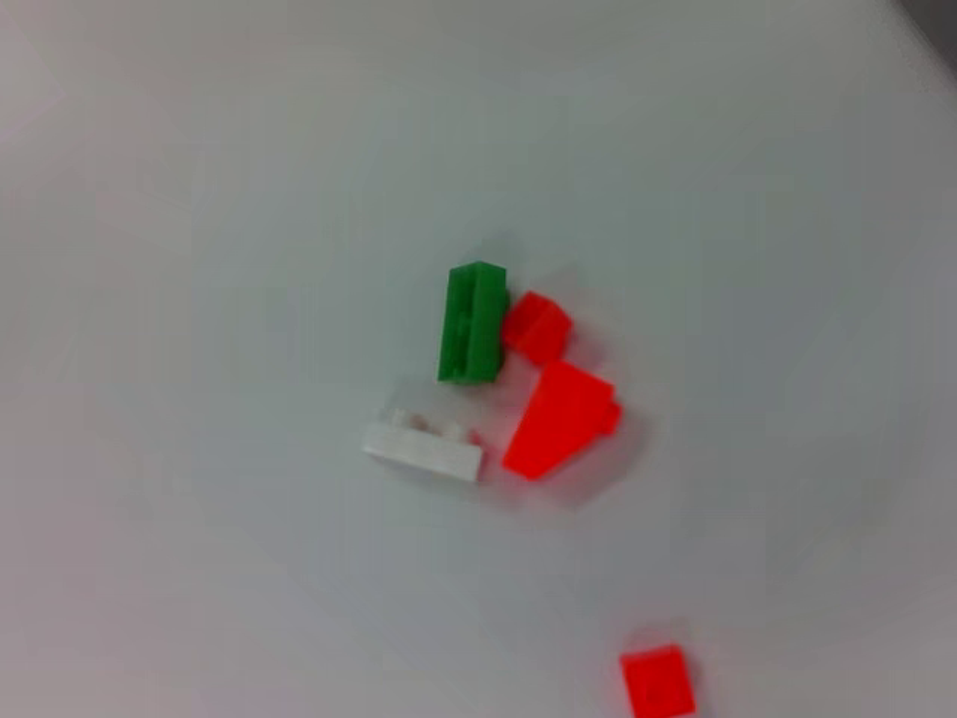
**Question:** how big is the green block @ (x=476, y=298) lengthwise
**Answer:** I make the green block @ (x=476, y=298) about 0.032 m.

